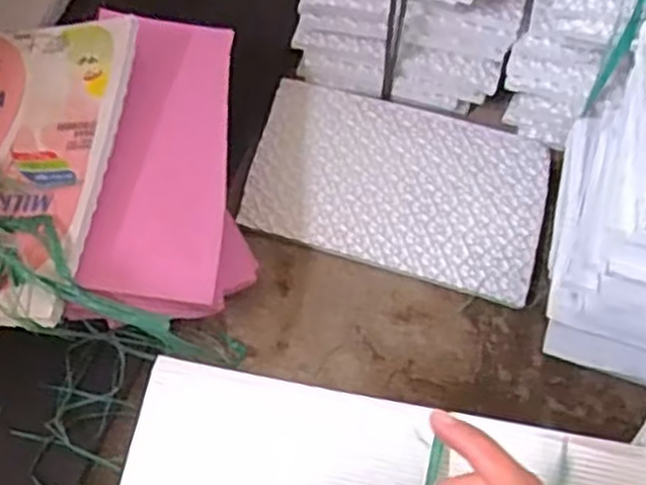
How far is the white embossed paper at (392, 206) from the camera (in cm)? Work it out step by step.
Edges: (256, 147), (541, 230)
Actual size ≈ 27.7 cm
Apparent size = √((541 - 256)² + (230 - 147)²) = 297 px
Focal length ≈ 800 px
Distance from the camera = focal length · actual size / apparent size = 800 · 27.7 / 297 = 74.6 cm
